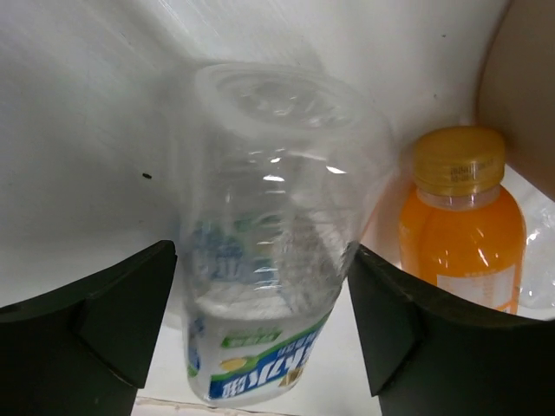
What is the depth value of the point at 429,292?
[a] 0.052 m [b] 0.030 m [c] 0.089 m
c
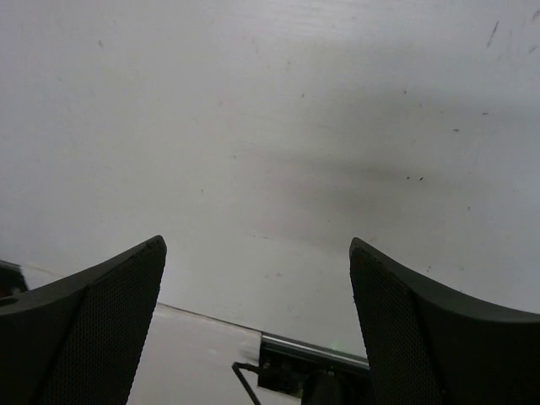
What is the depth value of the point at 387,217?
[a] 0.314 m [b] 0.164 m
a
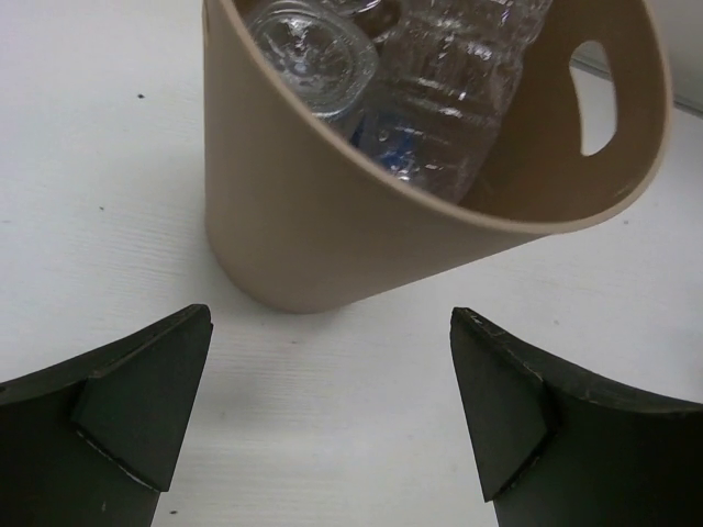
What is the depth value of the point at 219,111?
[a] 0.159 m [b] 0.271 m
a
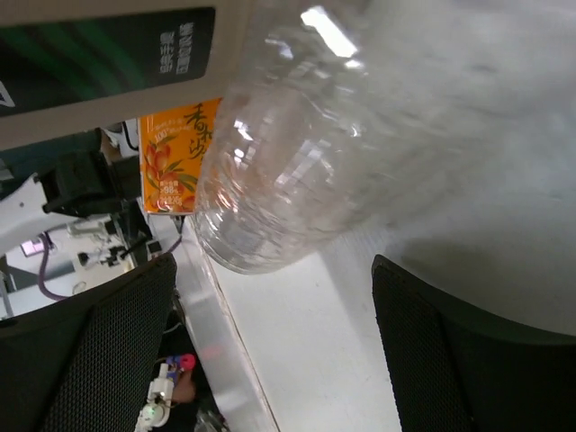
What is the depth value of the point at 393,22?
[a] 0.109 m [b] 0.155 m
a
